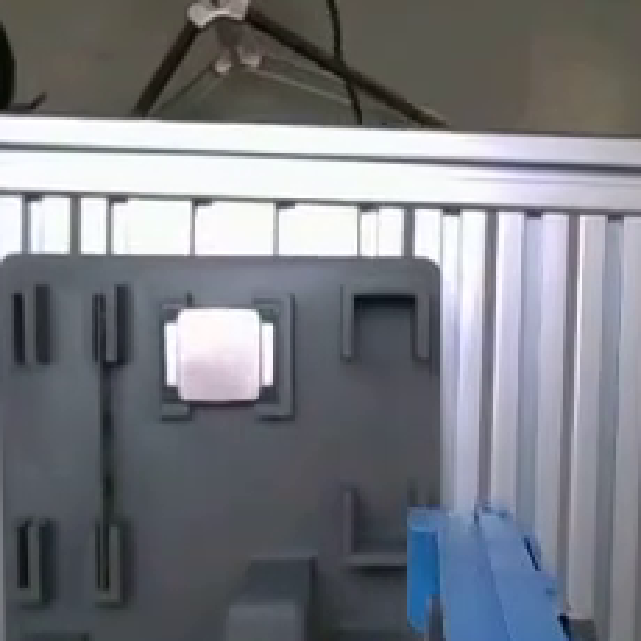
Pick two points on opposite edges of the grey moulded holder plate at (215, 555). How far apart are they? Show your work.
True span ≈ 20.5 cm
Opposite edges: (1, 482), (441, 482)
Span in pixels = 441 - 1 = 440 px
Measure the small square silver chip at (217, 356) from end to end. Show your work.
True span ≈ 5.2 cm
Opposite edges: (163, 356), (277, 356)
Span in pixels = 277 - 163 = 114 px
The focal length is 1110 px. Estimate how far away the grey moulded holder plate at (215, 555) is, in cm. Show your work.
Depth = focal length · true span / span in pixels = 1110 · 20.5 / 440 = 51.7 cm
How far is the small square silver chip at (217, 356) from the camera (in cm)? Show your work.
Depth = focal length · true span / span in pixels = 1110 · 5.2 / 114 = 50.6 cm
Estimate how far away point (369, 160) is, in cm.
53.2
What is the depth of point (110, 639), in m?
0.51
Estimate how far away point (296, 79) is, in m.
1.27
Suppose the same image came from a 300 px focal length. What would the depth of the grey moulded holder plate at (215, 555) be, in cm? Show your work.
Depth = focal length · true span / span in pixels = 300 · 20.5 / 440 = 14.0 cm
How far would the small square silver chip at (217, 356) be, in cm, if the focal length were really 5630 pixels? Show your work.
Depth = focal length · true span / span in pixels = 5630 · 5.2 / 114 = 256.8 cm
